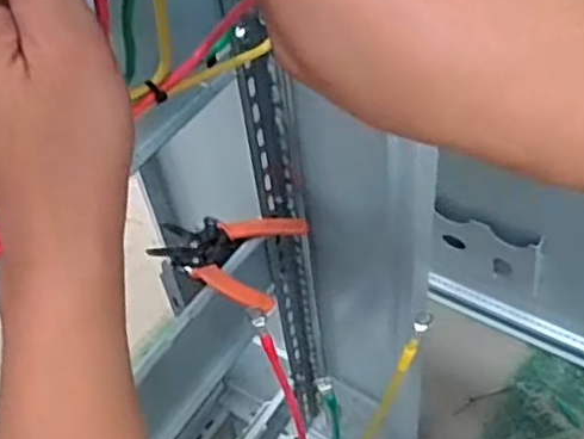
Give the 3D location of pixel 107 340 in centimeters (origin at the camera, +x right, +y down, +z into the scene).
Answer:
(-7.0, 4.6, 28.4)

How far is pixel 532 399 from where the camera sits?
4.072 ft

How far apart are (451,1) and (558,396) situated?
3.865 ft

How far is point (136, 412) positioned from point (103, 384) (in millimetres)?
21

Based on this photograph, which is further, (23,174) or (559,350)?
(559,350)

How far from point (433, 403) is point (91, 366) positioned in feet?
3.405

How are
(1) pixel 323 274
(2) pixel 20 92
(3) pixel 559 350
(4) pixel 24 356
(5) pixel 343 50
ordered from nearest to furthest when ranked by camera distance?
(5) pixel 343 50
(2) pixel 20 92
(4) pixel 24 356
(1) pixel 323 274
(3) pixel 559 350

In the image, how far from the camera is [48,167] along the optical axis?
0.258 m

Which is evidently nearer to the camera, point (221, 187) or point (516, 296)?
point (221, 187)

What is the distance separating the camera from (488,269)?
3.745 ft

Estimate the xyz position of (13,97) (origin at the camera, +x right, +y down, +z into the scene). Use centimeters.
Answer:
(-9.1, -4.0, 24.6)

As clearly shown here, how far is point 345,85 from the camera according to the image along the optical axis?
214mm

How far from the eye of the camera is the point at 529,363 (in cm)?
129.3

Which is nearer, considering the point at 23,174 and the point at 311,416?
the point at 23,174

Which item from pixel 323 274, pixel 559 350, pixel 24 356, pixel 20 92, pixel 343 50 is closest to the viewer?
pixel 343 50

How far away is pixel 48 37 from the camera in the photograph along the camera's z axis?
25.1 centimetres

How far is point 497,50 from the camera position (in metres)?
0.199

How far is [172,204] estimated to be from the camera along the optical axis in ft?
3.081

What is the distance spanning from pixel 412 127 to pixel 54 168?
4.94 inches

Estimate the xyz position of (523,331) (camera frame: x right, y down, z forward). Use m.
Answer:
(0.397, 0.191, 1.266)

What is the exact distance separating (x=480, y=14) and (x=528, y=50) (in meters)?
0.016

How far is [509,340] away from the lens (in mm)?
1326

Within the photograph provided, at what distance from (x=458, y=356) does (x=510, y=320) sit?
0.194m
